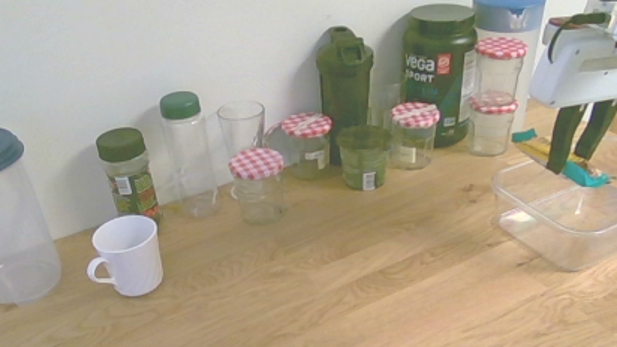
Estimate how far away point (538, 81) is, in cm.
63.1
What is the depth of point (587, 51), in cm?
60.9
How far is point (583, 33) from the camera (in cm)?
61.0
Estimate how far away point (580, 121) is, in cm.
68.2
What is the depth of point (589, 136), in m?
0.72
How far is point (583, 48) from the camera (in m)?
0.60
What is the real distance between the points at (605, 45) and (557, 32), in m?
0.06
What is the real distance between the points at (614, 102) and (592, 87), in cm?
6.8
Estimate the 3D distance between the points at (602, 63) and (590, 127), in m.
0.10
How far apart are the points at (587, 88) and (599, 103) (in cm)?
6.9
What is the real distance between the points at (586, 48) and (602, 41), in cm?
2.3
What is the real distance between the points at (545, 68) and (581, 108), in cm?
8.4
